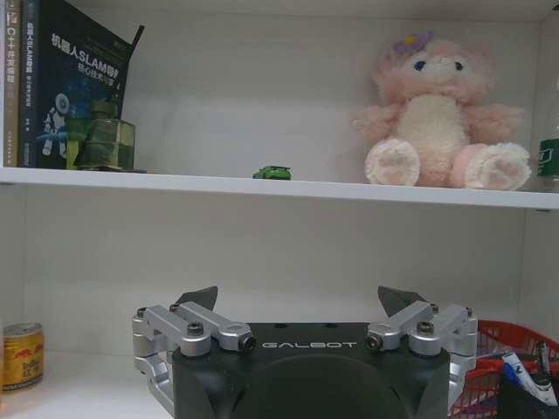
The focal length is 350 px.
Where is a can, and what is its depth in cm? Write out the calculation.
Position in the image: (22, 354)
Endpoints: (22, 388), (24, 323)
Size in pixels = √((24 − 22)² + (388 − 323)²) = 65 px
Real size ≈ 9.9 cm
Distance from the camera = focal length × real size / size in pixels = 350 × 9.9 / 65 = 53.3 cm
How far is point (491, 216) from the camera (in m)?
0.635
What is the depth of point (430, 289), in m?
0.644
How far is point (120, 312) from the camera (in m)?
0.671
